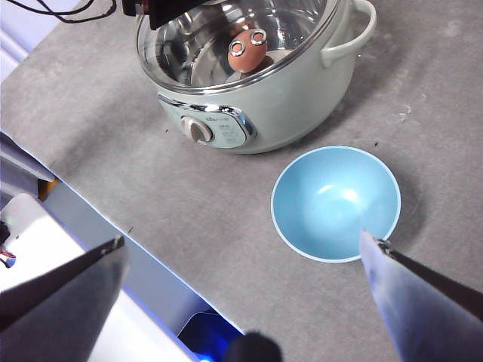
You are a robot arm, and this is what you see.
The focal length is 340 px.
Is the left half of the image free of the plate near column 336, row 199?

yes

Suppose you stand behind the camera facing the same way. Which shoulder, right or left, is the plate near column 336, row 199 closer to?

right

